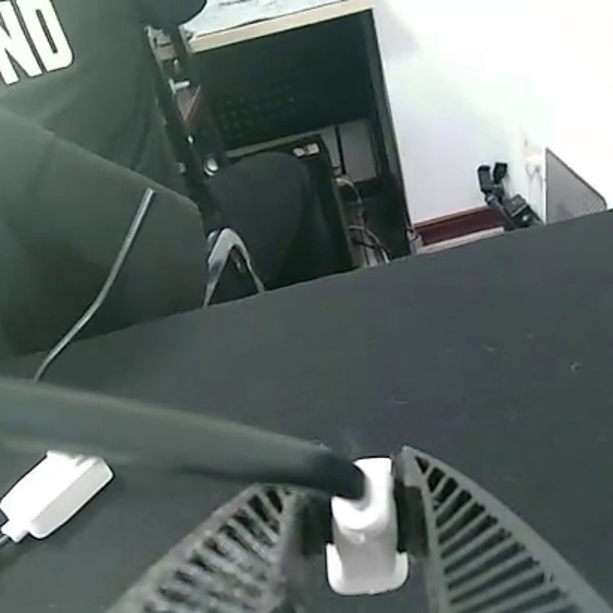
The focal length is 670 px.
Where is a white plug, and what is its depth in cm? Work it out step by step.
Pixel: (366, 542)
Endpoints: (331, 526), (397, 526)
Apparent size = 397 − 331 = 66 px
True size ≈ 1.1 cm
Depth = focal length × true size / apparent size = 670 × 1.1 / 66 = 11.2 cm
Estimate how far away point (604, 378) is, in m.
0.342
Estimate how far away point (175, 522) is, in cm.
33.2
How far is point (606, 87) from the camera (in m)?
1.046
